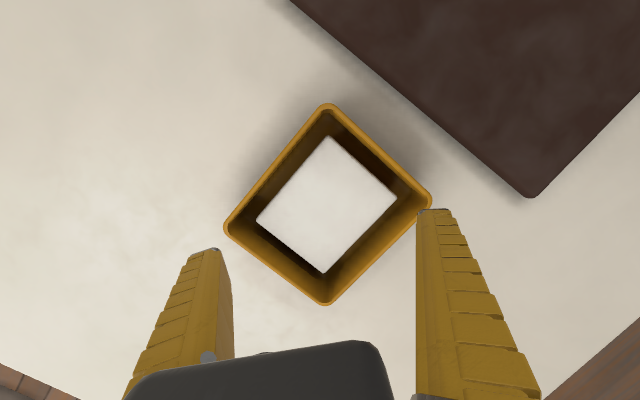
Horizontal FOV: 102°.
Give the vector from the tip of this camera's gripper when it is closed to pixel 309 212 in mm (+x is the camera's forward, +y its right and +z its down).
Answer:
(100, -11, -18)

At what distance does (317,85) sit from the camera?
26.9cm

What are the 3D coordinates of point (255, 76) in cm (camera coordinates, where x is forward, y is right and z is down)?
(26.7, -6.6, -12.7)

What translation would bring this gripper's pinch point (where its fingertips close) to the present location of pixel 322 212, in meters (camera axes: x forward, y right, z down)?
(0.100, 0.002, -0.018)

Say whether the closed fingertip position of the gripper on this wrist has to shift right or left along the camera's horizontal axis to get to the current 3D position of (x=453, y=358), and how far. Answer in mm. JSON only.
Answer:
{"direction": "right", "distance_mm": 31}

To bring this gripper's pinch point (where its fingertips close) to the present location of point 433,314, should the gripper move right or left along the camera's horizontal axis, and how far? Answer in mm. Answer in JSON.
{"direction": "right", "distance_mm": 33}

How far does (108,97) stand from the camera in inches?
10.70

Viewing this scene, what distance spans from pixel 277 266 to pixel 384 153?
153mm

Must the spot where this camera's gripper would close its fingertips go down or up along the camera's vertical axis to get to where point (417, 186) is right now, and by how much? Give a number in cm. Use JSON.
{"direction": "up", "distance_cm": 4.3}

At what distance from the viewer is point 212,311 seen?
0.332 feet

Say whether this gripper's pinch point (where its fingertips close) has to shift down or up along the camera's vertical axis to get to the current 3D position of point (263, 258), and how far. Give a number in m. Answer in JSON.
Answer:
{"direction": "down", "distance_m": 0.028}

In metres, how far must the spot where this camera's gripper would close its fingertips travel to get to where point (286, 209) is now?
0.107

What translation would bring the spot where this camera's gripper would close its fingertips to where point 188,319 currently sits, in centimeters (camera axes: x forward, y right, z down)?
(-7.1, -4.9, 1.3)

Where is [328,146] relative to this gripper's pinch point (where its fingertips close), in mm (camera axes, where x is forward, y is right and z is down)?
(83, 8, -82)

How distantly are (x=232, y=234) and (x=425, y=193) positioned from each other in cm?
18.8

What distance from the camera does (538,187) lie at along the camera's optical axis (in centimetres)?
27.9

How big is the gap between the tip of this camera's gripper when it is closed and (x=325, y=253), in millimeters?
115

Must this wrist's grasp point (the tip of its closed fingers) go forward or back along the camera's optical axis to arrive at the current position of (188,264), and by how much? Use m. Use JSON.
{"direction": "back", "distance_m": 0.024}

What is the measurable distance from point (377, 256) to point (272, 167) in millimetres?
134

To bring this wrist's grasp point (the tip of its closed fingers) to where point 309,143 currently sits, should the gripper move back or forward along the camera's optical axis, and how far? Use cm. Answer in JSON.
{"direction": "forward", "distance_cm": 11.2}
